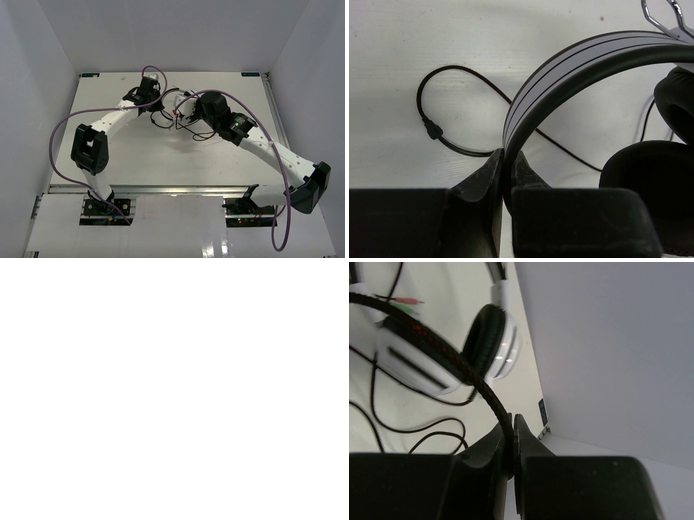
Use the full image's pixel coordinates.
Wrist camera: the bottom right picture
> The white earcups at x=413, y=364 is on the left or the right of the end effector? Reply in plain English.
In the photo, the white earcups at x=413, y=364 is found to the left of the gripper.
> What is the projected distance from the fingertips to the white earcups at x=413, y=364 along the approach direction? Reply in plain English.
In the pointing direction, the distance still to close between the jaws and the white earcups at x=413, y=364 is 3.7 cm.
